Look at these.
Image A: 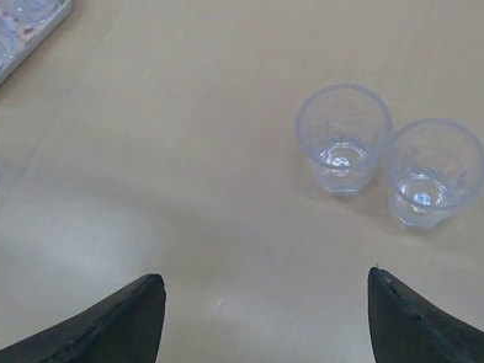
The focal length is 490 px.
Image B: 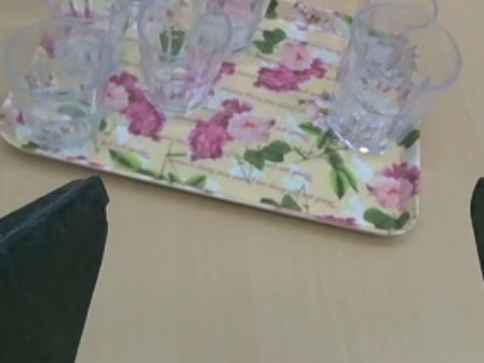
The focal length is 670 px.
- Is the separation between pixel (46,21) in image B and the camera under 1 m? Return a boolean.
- True
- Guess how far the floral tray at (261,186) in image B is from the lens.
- Around 0.479 m.
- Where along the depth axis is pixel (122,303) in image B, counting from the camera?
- Close to 0.420 m.
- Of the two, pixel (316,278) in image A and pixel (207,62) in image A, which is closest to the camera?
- Pixel (316,278) in image A, I think.
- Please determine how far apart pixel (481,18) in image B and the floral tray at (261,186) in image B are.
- My estimate is 0.316 m.
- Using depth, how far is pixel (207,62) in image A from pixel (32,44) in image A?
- It's about 0.173 m.
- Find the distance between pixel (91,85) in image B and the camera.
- I'd say 0.493 m.
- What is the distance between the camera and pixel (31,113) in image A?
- Somewhere near 0.466 m.
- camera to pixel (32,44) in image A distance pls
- It's 0.487 m away.
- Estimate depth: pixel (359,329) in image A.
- Close to 0.335 m.
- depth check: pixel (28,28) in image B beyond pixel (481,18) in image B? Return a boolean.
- False
